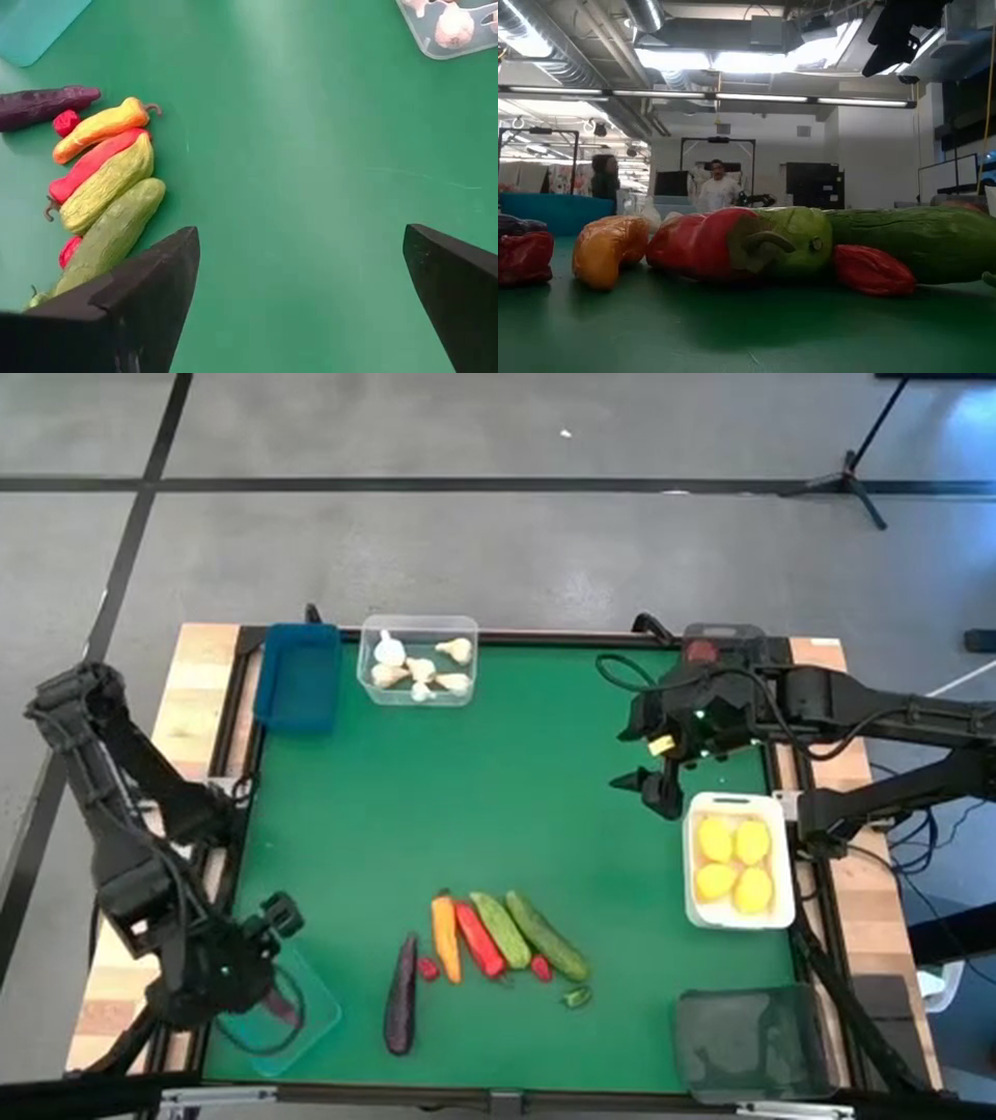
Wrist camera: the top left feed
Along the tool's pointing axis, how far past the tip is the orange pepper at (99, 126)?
28.7 cm.
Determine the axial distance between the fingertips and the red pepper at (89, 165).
25.5 cm.
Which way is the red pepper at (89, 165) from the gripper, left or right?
Left.
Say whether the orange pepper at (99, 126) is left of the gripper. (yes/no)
Yes.
